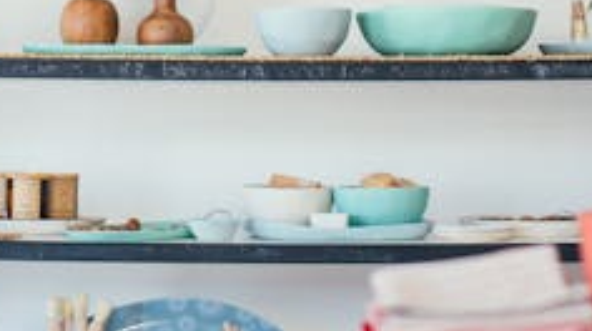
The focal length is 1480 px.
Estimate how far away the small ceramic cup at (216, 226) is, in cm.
252.1
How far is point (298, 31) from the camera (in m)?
2.59
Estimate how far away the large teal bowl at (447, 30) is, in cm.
255.7
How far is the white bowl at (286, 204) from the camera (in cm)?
251.2
